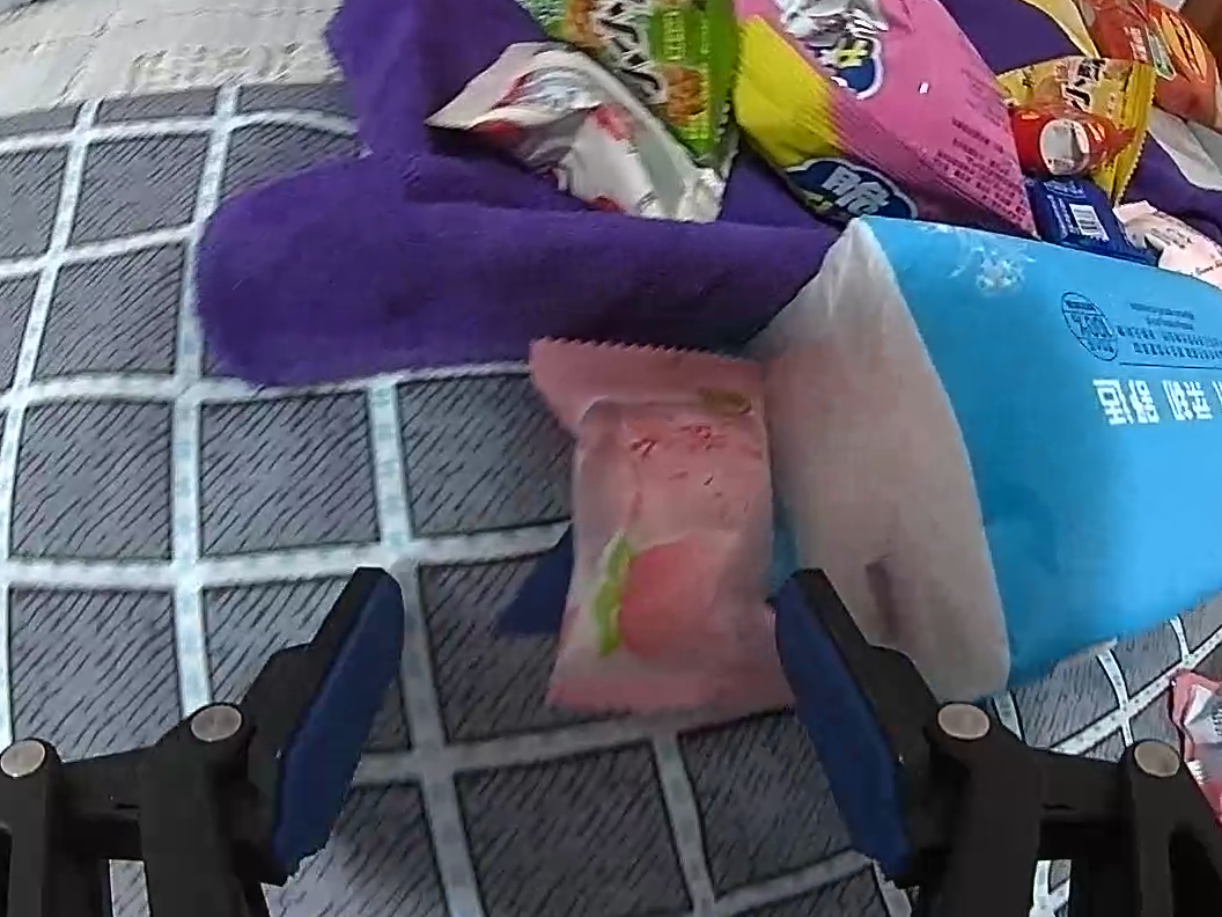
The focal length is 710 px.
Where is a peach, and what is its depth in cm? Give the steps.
Location: (659, 520)
Endpoints: (570, 535), (772, 525)
Apparent size = √((772 - 570)² + (535 - 525)²) = 202 px
Real size ≈ 3.7 cm
Distance from the camera = focal length · real size / apparent size = 710 · 3.7 / 202 = 13.0 cm
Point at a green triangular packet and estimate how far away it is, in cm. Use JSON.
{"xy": [647, 9], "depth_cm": 14.9}
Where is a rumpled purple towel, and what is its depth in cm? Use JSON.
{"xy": [418, 268], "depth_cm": 12.1}
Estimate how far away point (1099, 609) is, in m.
0.09
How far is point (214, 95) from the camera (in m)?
0.17
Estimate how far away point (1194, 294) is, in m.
0.14
